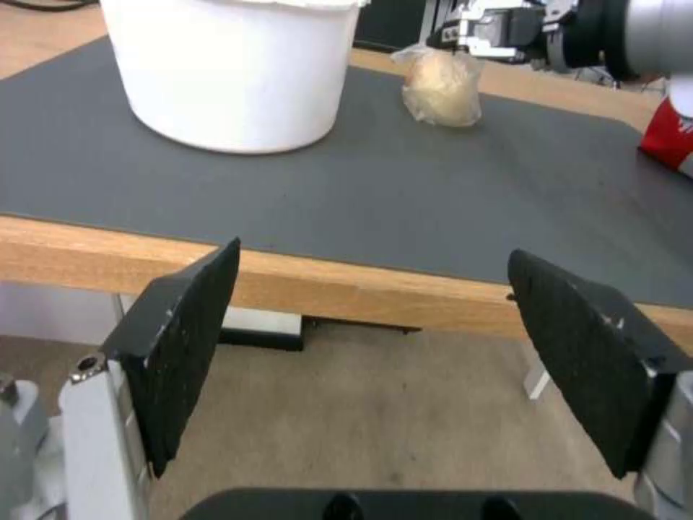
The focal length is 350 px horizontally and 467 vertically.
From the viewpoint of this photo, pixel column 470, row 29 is 14 inches away.
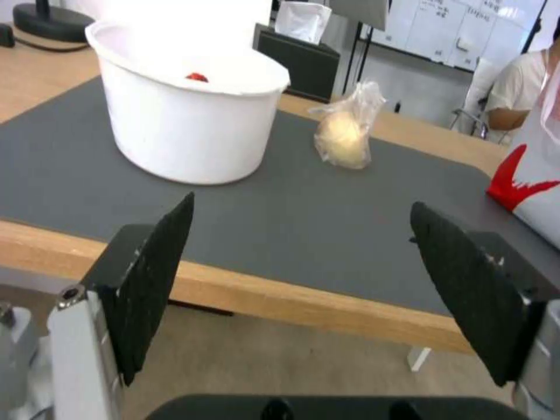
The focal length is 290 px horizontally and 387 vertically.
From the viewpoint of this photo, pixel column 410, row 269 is 12 inches away.
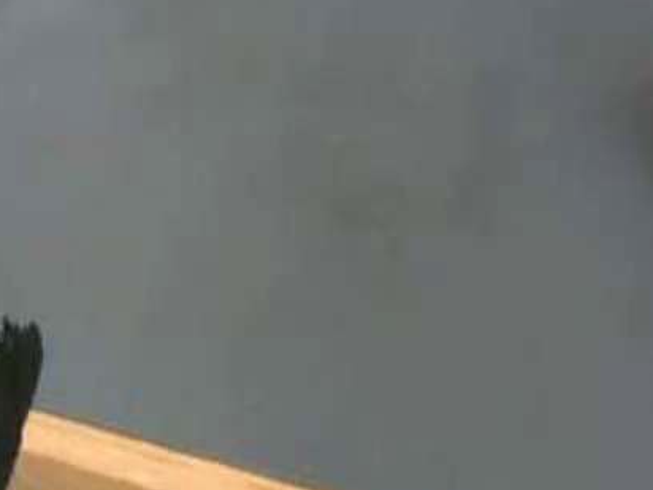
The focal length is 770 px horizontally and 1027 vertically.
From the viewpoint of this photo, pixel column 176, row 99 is 15 inches away.
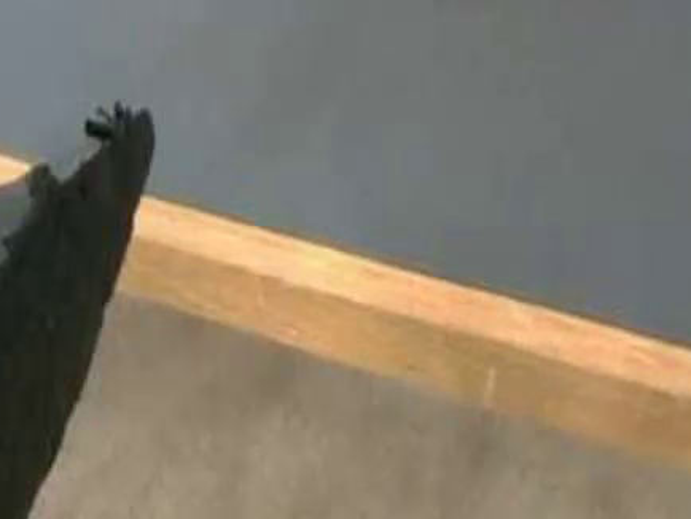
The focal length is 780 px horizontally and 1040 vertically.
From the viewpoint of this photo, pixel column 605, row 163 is 10 inches away.
